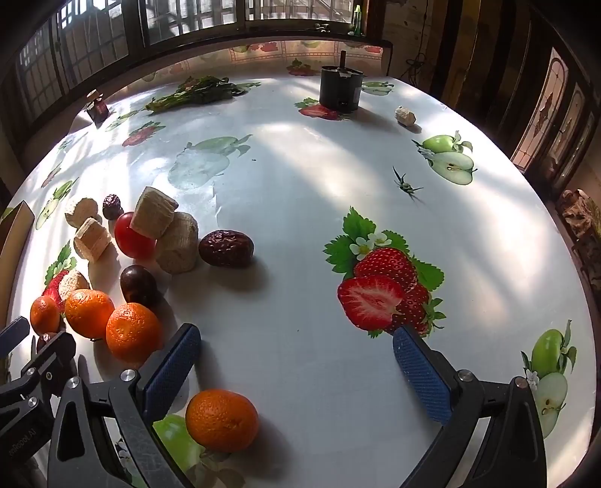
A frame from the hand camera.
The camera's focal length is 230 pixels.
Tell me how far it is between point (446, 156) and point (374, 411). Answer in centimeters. 26.2
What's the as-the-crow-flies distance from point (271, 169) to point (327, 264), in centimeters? 10.1
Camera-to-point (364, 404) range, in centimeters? 9.3
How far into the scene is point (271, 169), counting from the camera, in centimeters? 18.3
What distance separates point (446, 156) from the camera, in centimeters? 20.6
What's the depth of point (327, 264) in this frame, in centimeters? 13.4
